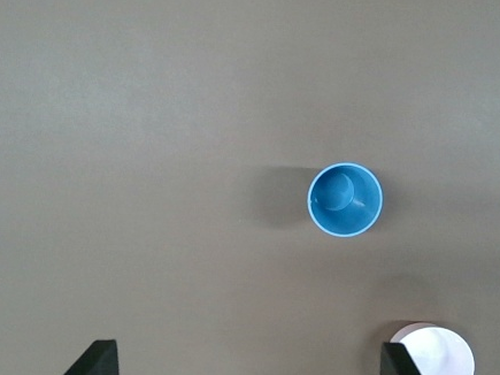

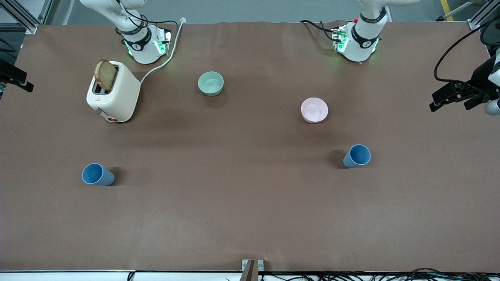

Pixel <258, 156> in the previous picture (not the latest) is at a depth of 598 millimetres.
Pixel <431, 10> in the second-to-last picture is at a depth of 570 millimetres.
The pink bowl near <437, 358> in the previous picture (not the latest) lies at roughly 605 millimetres from the camera.
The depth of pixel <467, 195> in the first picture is 590 millimetres.
